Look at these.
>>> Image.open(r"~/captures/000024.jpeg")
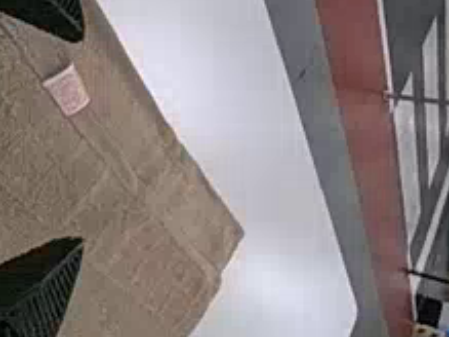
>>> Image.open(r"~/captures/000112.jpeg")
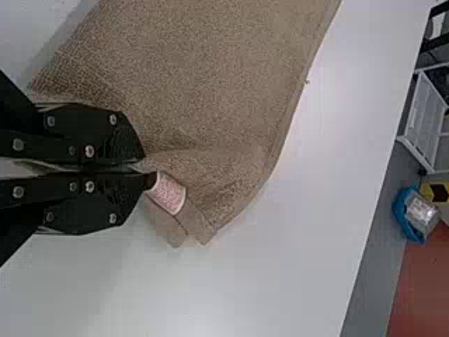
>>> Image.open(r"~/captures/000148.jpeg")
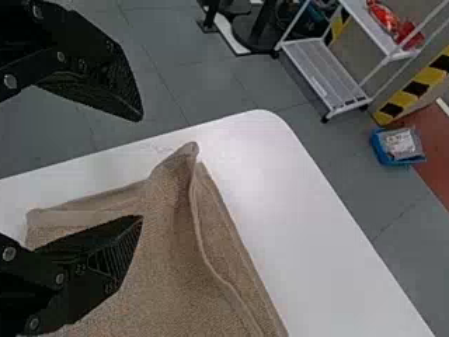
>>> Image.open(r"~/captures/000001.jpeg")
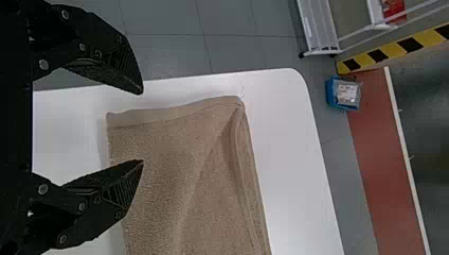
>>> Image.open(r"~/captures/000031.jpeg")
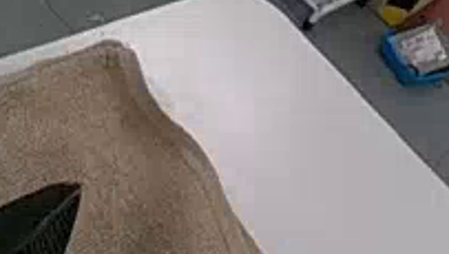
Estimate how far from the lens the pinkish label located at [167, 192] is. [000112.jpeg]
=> 0.20 m
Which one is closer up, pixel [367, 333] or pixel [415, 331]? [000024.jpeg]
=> Pixel [367, 333]
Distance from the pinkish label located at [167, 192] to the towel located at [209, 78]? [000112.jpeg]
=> 0.10 m
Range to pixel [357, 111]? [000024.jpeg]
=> 2.98 m
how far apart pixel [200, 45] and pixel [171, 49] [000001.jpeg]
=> 0.17 m
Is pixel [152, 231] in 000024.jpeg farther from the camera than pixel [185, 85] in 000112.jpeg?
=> Yes
